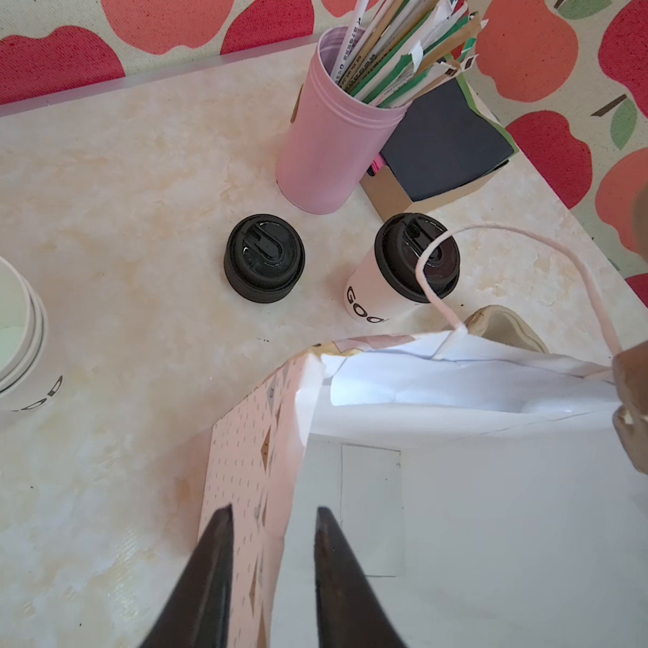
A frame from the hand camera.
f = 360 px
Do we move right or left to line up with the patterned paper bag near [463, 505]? right
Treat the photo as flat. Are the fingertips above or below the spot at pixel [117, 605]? above
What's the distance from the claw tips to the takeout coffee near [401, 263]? 0.284 metres
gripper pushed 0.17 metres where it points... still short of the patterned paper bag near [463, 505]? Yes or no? no
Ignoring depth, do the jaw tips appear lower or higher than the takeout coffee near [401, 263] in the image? lower
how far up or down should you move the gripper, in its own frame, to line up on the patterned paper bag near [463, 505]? down: 0.172 metres
